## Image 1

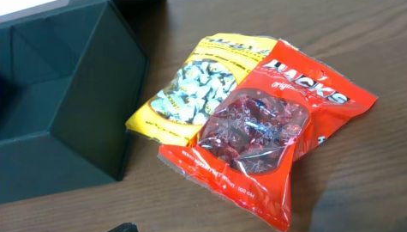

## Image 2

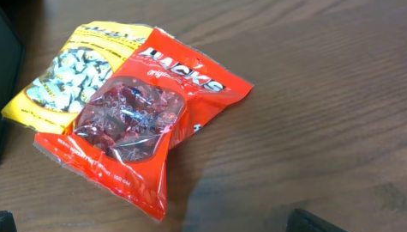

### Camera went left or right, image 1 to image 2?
right

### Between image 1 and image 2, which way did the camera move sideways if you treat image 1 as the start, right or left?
right

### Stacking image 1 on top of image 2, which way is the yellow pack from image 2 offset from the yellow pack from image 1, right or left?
left

